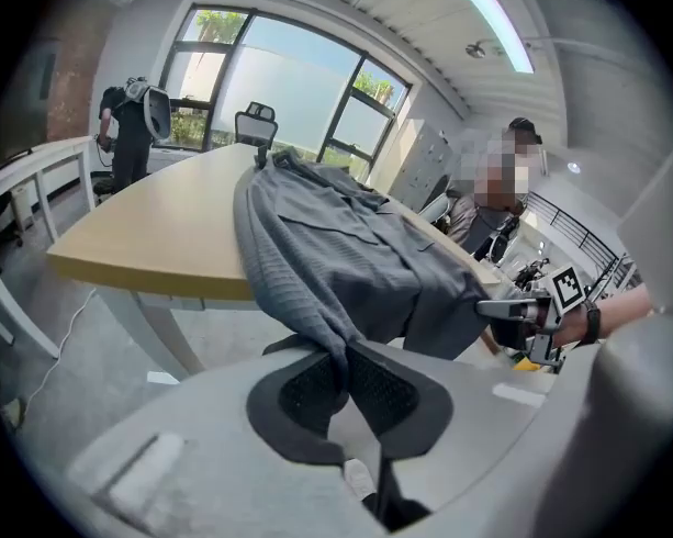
Q: Is point (391, 383) farther from the camera than point (396, 157), or is it the other way around?
A: Point (396, 157)
Q: So how far away from us is point (369, 116) in this picture, in meters?
A: 1.96m
Q: How far back from the lens is point (283, 217), in meters?
A: 0.18m
Q: Depth order question: does point (259, 166) come after point (397, 183) going away from the camera?
A: No
